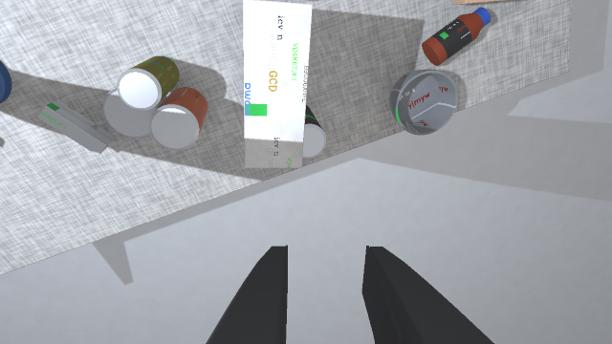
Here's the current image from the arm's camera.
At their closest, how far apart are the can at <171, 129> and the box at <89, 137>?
Approximately 10 cm
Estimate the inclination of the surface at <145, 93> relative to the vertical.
Approximately 90°
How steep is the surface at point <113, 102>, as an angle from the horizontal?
Approximately 0°
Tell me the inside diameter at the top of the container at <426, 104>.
Approximately 11 cm
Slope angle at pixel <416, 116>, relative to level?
Approximately 2°
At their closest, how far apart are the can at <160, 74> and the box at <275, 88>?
Approximately 11 cm
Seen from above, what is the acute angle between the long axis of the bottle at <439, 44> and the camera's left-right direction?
Approximately 35°
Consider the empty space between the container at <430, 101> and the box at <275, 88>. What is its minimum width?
Approximately 19 cm
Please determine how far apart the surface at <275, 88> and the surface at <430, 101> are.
Approximately 40 cm
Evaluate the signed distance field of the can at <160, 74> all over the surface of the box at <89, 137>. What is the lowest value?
Approximately 11 cm
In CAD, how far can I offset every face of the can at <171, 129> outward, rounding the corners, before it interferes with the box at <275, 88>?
Approximately 6 cm
